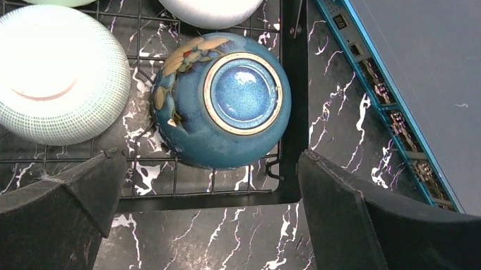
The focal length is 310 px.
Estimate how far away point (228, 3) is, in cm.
24.6
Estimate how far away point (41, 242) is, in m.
0.081
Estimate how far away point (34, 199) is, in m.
0.083
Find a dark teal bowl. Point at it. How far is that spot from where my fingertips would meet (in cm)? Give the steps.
Where the fingertips would meet: pixel (209, 155), depth ≈ 14.9 cm
Dark teal bowl: pixel (222, 98), depth ≈ 21.7 cm
Forward = object depth − fingertip depth = 21.7 − 14.9 = 6.8 cm
Right of the fingertips ≈ 0.5 cm
Down from the fingertips ≈ -3.3 cm
Distance = √(forward² + right² + down²) = √(6.8² + 0.5² + (-3.3)²) = 7.6 cm
